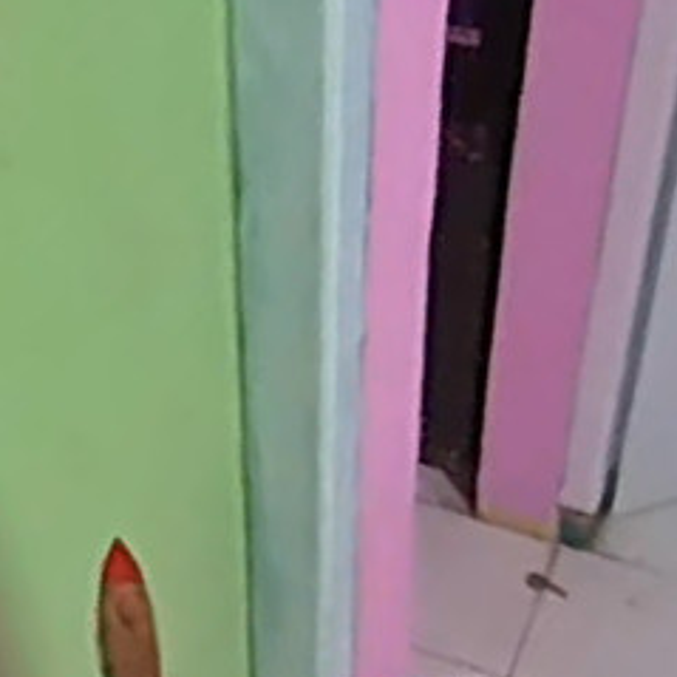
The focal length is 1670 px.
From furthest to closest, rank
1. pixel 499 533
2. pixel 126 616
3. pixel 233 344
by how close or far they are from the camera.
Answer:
pixel 499 533 > pixel 233 344 > pixel 126 616

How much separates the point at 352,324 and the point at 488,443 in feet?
5.676

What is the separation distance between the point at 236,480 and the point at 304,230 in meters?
0.228

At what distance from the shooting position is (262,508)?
1.273 metres

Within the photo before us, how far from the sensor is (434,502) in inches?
112.52

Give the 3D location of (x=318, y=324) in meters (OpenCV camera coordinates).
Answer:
(-0.014, -0.010, 1.174)

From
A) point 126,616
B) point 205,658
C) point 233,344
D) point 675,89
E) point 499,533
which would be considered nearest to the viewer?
point 126,616

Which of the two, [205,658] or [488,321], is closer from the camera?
[205,658]

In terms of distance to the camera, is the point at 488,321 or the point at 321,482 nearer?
the point at 321,482

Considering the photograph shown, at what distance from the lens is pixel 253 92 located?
1030 millimetres

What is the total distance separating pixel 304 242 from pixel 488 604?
175.6cm

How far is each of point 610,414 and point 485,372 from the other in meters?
0.241

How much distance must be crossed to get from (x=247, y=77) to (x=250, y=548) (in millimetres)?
413

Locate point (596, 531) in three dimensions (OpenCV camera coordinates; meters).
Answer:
(0.437, 0.330, 2.904)

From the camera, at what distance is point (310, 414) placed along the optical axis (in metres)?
1.225

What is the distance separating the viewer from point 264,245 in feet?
3.664

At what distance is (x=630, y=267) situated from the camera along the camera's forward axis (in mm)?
2760

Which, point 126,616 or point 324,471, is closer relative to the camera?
point 126,616

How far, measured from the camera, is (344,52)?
3.335 feet

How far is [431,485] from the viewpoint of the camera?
9.336ft

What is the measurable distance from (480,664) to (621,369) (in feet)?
1.810

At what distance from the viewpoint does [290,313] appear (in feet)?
3.827

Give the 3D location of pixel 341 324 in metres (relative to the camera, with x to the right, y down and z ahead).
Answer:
(0.002, -0.010, 1.174)
